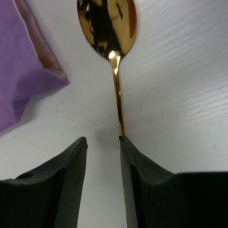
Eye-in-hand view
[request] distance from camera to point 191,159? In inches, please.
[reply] Looks like 7 in.
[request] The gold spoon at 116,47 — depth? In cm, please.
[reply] Looks like 14 cm.
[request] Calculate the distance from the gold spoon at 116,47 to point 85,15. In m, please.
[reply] My estimate is 0.03 m.
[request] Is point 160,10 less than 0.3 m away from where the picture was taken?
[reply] yes
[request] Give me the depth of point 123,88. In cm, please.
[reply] That's 15 cm.
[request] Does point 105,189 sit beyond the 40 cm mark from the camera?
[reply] no
